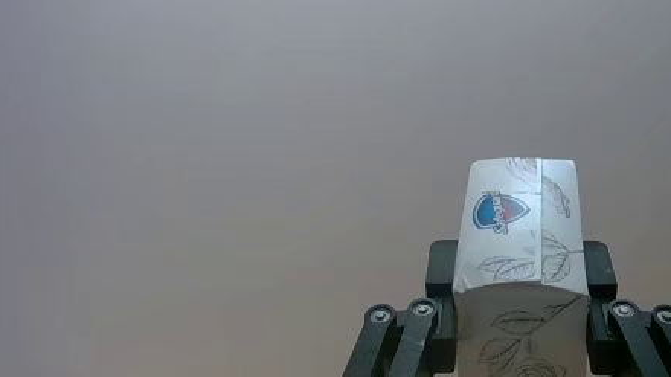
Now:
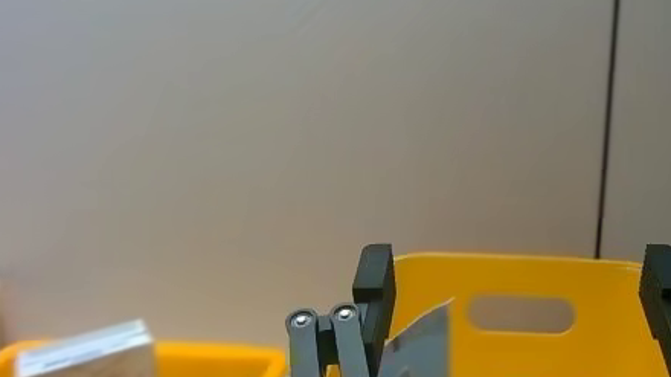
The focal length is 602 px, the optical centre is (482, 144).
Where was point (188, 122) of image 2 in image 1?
hidden
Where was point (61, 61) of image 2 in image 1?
[320, 256]
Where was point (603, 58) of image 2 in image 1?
out of view
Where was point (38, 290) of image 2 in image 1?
out of view
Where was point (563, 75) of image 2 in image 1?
out of view
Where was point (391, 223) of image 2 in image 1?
out of view
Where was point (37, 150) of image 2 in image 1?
[286, 331]
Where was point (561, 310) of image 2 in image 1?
out of view
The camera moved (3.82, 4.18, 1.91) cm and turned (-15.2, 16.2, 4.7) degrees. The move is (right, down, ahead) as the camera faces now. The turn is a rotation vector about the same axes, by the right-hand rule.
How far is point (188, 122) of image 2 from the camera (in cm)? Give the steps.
Same point in image 1: hidden, so can't triangulate
Depth: about 43.7 cm
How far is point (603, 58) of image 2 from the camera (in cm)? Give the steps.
Same point in image 1: out of view, so can't triangulate
Depth: about 43.7 cm
